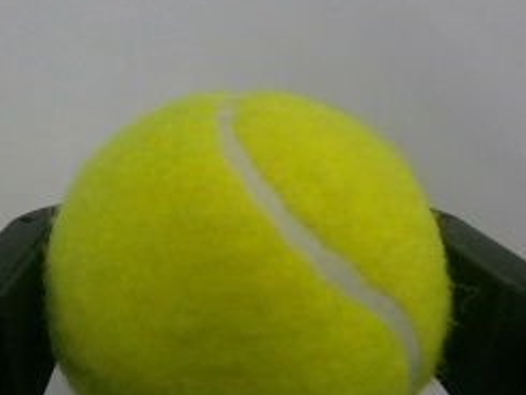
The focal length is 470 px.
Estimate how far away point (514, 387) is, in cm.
7.6
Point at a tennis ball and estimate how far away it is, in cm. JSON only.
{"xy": [250, 286], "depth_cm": 6.1}
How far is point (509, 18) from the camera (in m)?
0.166
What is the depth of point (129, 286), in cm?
6.4
